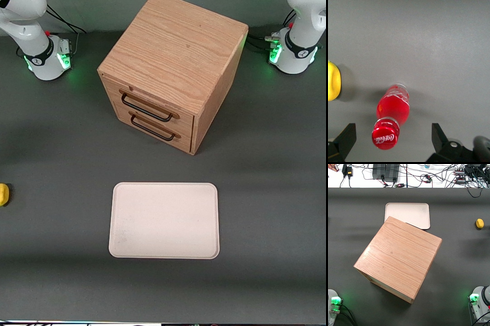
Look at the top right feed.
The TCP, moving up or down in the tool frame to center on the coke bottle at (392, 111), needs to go 0.6 inches up.
